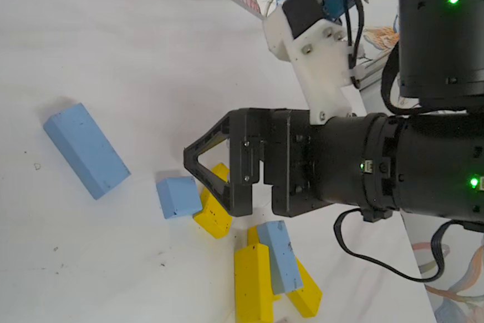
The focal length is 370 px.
Query: Please say whether the blue block at (72,129) is too wide for gripper fingers that open to 1 cm.
Result: yes
Query: Does the blue block at (72,129) need moving right or left to be centred horizontally in the frame?
Result: right
